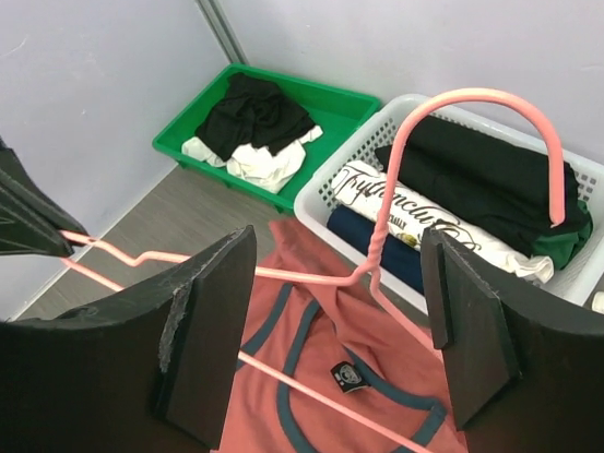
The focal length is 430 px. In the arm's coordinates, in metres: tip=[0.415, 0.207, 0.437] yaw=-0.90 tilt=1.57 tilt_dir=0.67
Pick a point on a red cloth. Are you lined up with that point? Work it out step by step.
Red cloth: pixel (348, 321)
Spot straight below the gripper: (427, 445)
Gap right in the image ≈ -0.078 m
Gap up in the image ≈ 0.131 m
Image right, in the arm's axes = (cos(yaw), sin(yaw)) = (cos(-0.90), sin(-0.90)) = (0.622, -0.783)
Image up, in the arm's axes = (-sin(yaw), cos(yaw)) = (0.783, 0.622)
Move = gap right * image right + gap up * image up = -0.078 * (0.622, -0.783) + 0.131 * (0.783, 0.622) = (0.054, 0.143) m
Goal = tip + move = (0.415, 0.207) + (0.054, 0.143) = (0.469, 0.350) m
Length of the move = sqrt(0.054^2 + 0.143^2) = 0.153 m
Lined up (within 0.02 m)? 0.153 >= 0.02, so no
